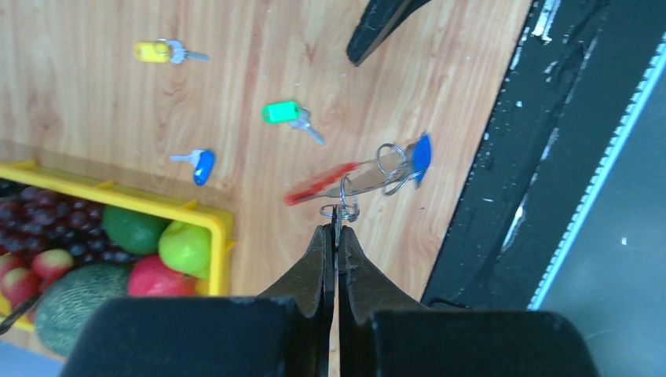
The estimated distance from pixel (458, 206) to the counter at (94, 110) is 476 millimetres.
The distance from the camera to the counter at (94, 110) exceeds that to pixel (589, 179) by 89 millimetres.
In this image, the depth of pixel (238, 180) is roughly 431 millimetres.
